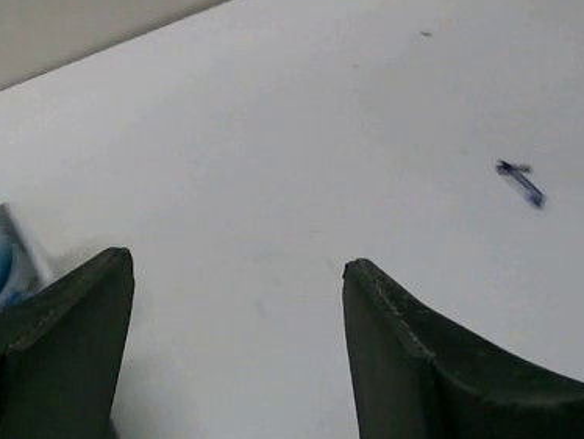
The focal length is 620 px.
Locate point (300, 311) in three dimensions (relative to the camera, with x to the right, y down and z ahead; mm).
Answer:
(6, 67, 454)

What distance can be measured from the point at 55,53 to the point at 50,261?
0.225 m

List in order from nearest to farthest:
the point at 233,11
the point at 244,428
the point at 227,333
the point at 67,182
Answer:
the point at 244,428
the point at 227,333
the point at 67,182
the point at 233,11

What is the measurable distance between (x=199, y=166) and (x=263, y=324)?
155mm

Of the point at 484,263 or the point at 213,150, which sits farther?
the point at 213,150

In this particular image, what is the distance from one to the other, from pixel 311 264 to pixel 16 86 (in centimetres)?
34.5

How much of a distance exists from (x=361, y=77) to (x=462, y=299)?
0.229m

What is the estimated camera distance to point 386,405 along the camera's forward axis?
100 mm

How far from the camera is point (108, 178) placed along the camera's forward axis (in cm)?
52.2

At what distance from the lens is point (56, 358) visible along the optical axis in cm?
9.6

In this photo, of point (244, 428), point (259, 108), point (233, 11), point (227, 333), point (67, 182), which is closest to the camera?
point (244, 428)

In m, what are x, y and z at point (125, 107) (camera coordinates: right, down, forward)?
(-0.155, -0.105, 0.562)

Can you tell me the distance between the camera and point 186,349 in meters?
0.442

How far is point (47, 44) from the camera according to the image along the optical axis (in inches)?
22.50

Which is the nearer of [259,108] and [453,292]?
[453,292]

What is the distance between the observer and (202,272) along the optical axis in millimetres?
473

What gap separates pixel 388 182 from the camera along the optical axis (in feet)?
1.671

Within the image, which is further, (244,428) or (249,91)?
(249,91)

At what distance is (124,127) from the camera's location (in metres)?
0.549

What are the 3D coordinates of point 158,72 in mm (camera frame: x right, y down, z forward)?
(-129, -142, 582)

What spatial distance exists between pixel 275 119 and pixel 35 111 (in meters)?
0.228

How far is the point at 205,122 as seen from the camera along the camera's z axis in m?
0.549

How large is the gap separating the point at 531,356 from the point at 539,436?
1.367 feet
